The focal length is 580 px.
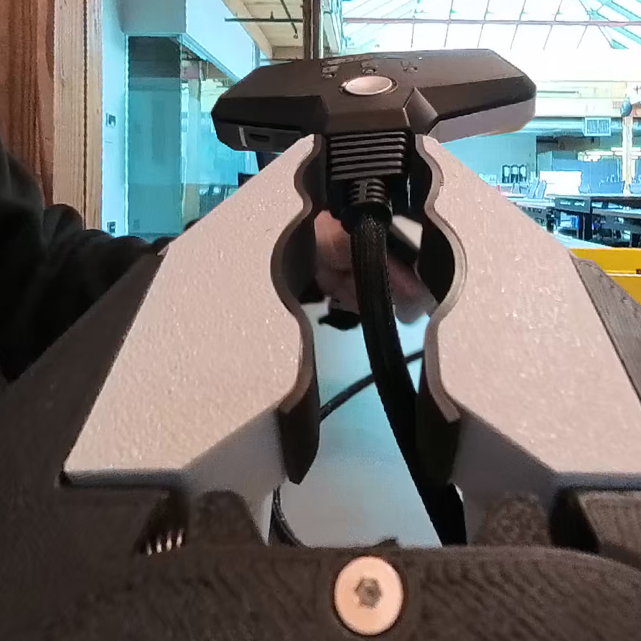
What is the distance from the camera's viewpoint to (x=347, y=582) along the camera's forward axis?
58mm

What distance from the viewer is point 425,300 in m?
0.252

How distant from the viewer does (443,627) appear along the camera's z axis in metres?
0.054

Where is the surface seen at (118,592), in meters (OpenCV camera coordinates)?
(-0.017, 0.022, 0.058)

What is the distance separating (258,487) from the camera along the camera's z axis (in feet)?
0.264

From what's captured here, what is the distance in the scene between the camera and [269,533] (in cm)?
30.7

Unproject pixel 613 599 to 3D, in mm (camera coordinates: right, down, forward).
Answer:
(26, 23, 54)

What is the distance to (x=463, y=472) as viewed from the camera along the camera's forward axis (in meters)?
0.078

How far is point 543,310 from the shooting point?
8.3 cm

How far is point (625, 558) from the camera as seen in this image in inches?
2.36

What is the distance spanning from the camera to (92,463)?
0.234 ft
